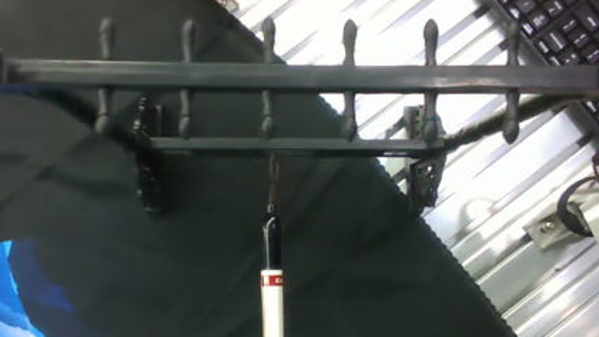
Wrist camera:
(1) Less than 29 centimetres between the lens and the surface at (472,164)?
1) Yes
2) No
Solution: 2) No
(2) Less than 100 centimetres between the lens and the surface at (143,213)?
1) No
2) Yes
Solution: 2) Yes
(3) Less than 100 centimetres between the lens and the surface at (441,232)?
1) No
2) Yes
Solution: 2) Yes
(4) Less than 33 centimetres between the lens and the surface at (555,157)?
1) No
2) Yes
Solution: 1) No
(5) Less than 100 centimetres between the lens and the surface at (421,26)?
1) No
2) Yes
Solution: 2) Yes
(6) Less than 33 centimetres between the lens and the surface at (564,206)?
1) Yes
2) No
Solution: 2) No
